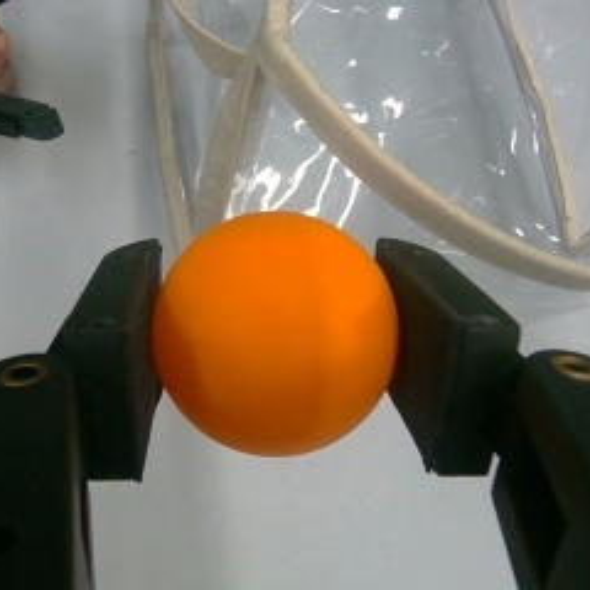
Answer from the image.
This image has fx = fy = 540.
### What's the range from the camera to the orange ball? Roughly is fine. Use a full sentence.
Measured from the camera, the orange ball is 9 cm away.

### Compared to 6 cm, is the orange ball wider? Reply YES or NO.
NO

